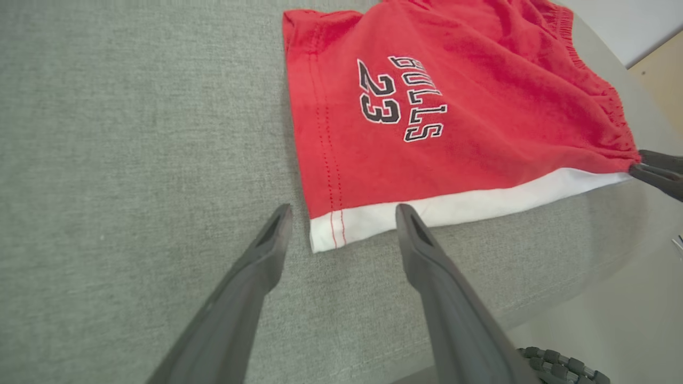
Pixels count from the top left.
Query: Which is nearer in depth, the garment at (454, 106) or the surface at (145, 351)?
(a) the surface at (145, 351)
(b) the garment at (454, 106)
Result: a
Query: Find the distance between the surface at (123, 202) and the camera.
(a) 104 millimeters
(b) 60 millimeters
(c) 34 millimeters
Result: a
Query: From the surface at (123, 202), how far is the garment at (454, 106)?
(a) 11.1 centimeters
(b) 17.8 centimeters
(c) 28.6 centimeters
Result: b
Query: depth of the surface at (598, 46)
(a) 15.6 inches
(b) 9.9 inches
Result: a
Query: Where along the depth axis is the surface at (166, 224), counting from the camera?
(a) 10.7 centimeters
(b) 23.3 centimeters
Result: a
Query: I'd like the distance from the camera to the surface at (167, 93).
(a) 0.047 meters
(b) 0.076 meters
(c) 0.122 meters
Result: c
